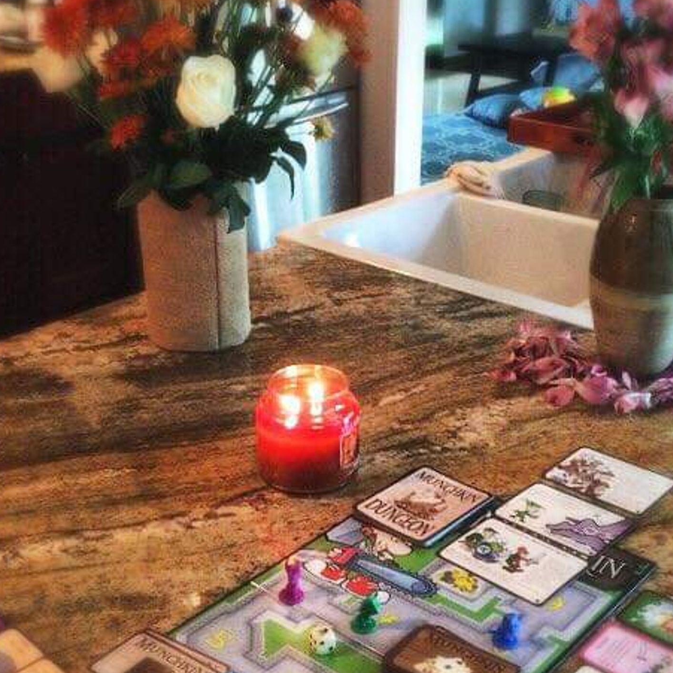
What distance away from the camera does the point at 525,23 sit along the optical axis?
0.98 m

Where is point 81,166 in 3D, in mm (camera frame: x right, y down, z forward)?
(-614, -408, 2299)

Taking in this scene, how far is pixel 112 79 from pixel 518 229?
82cm

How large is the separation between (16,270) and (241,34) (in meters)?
1.42

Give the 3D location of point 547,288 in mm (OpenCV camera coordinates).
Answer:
(341, -77, 1515)

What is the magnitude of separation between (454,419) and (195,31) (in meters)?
0.45

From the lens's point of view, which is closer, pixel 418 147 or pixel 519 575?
pixel 519 575

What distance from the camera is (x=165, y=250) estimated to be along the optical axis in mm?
993

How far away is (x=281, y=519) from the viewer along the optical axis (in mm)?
754

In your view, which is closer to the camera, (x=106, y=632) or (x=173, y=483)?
(x=106, y=632)

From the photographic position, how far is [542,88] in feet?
3.91

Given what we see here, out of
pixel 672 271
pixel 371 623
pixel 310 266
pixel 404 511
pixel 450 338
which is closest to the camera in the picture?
pixel 371 623

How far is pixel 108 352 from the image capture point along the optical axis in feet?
3.45

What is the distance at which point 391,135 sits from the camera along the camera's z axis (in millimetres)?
1317

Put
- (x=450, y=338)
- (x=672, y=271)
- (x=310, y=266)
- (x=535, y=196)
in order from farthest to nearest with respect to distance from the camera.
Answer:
(x=535, y=196)
(x=310, y=266)
(x=450, y=338)
(x=672, y=271)

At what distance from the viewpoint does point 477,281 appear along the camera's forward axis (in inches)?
52.4

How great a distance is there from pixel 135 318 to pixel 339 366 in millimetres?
275

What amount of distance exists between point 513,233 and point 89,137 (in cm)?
125

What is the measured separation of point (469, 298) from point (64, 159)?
55.0 inches

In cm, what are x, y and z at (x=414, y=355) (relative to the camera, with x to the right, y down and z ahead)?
(9, 2, 104)

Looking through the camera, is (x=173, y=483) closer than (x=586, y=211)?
Yes

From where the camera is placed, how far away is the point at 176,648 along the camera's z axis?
1.97 ft

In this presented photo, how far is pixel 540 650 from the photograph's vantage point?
605 millimetres
